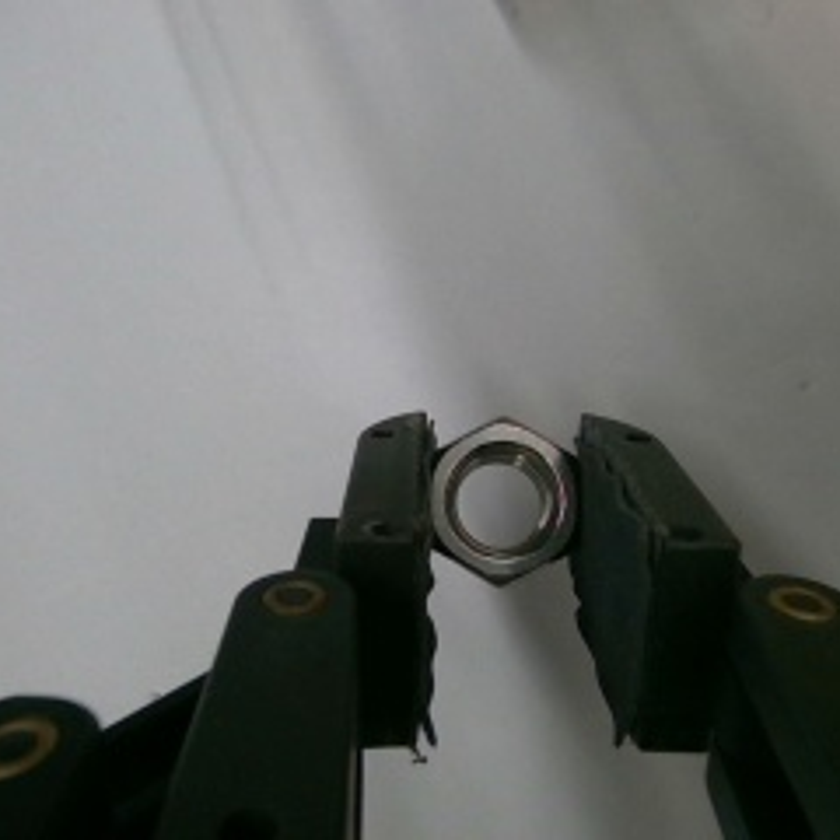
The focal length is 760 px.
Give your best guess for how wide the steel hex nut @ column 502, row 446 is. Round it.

Approximately 2 centimeters.

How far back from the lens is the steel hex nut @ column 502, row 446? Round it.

Approximately 10 centimeters.

